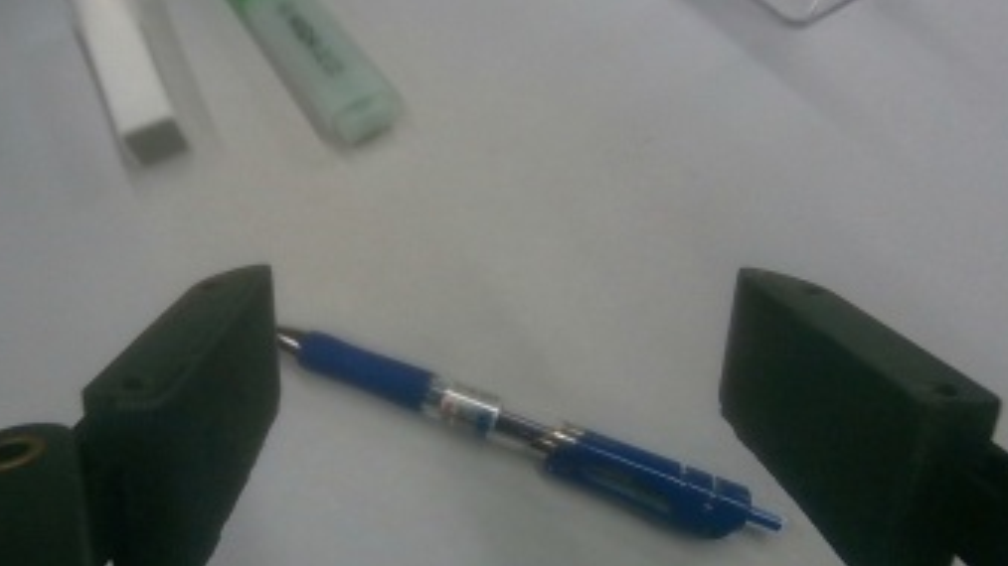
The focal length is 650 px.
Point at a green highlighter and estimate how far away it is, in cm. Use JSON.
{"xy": [332, 78], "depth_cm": 22.7}
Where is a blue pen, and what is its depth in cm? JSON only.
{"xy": [663, 490], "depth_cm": 16.2}
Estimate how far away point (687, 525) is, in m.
0.161
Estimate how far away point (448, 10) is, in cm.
26.2
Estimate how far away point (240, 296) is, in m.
0.084
